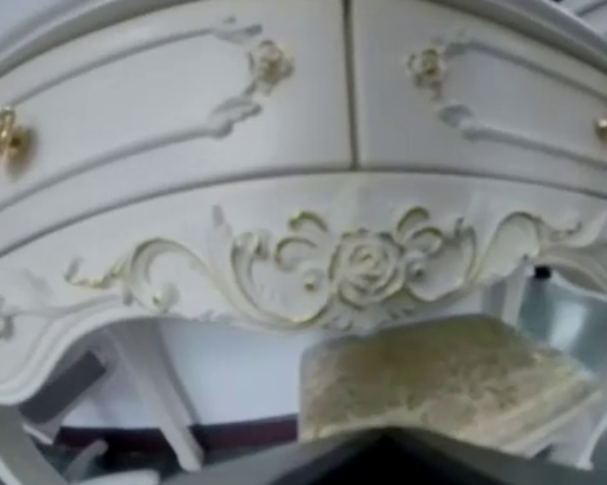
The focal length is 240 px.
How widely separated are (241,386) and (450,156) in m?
0.66

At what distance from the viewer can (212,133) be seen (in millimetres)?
123

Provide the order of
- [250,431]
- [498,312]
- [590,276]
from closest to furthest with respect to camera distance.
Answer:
[590,276] < [498,312] < [250,431]

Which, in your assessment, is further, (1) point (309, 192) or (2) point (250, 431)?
(2) point (250, 431)

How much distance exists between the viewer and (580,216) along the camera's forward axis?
4.23 inches

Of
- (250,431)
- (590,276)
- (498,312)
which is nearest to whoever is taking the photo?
(590,276)

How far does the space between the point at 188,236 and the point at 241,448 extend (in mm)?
744

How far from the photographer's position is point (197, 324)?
1.829 ft

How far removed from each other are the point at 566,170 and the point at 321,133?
0.17 m

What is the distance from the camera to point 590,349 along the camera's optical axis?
0.56 metres

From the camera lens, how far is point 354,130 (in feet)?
0.41

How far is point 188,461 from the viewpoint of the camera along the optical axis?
488mm

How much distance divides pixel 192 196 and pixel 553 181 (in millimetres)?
217

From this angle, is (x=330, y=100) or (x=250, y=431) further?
(x=250, y=431)

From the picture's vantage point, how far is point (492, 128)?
117mm

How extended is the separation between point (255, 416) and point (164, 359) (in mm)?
284

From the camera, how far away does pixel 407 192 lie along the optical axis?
12.1cm

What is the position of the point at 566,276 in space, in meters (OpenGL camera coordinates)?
(0.221, -0.013, -0.130)

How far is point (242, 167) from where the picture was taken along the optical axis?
12.5 centimetres

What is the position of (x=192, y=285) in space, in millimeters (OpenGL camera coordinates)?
(-56, -19, -122)

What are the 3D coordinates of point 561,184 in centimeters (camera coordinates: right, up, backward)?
(16.9, 5.5, -11.1)

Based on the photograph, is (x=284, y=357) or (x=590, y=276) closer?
(x=590, y=276)

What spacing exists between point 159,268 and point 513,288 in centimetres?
66.8
